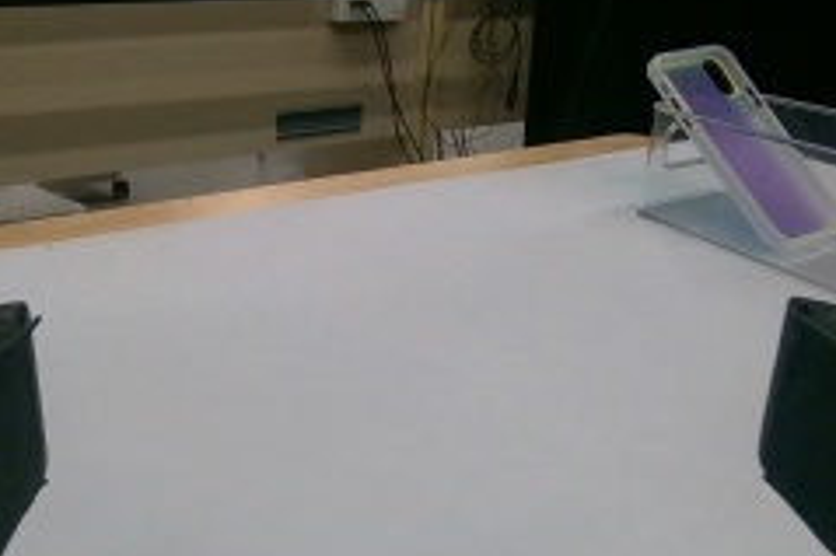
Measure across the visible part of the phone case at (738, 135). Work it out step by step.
Actual span: about 15.2 cm
Edge pixels: (679, 49), (816, 247)
Apparent span = sqrt((816 - 679)^2 + (247 - 49)^2) = 241 px
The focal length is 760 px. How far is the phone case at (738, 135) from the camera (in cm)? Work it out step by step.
Distance from the camera = focal length * actual span / apparent span = 760 * 15.2 / 241 = 47.9 cm
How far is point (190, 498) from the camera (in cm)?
24.6
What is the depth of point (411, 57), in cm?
168.1
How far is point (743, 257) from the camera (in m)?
0.442
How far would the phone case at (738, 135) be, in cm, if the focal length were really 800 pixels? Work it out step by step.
Distance from the camera = focal length * actual span / apparent span = 800 * 15.2 / 241 = 50.5 cm
